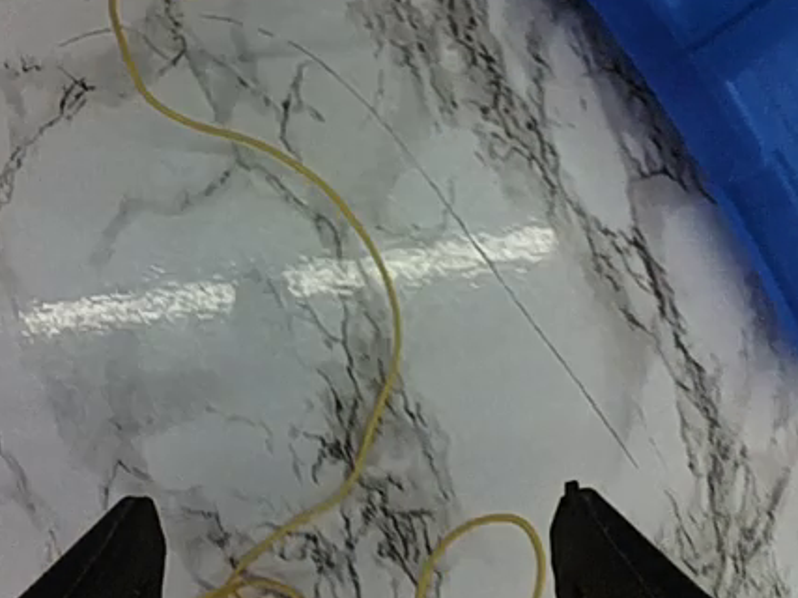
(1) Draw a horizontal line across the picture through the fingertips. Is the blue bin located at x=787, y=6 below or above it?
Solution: above
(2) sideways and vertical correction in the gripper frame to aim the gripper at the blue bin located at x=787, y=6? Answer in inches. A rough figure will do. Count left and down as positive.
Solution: [-5, -3]
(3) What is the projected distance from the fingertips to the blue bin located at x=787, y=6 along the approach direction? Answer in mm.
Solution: 89
